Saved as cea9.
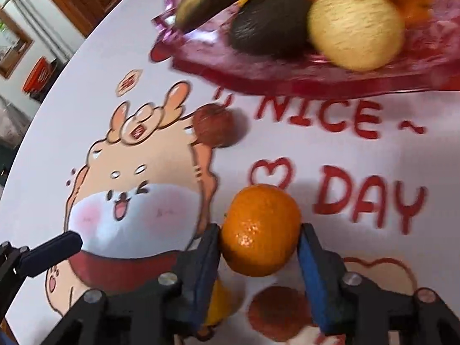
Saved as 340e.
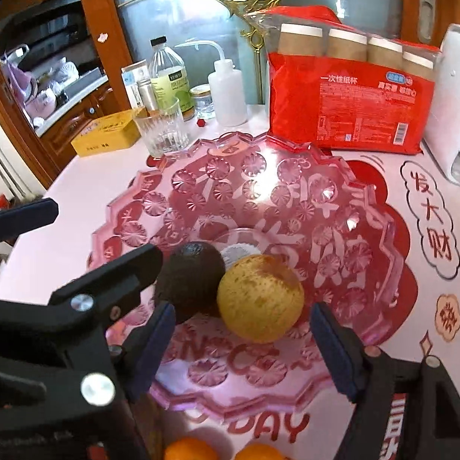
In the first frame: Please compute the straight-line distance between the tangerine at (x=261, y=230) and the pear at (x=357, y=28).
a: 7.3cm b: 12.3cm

b: 12.3cm

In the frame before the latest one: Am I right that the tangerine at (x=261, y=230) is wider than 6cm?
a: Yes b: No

b: No

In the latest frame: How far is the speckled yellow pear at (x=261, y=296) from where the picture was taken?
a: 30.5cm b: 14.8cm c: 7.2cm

b: 14.8cm

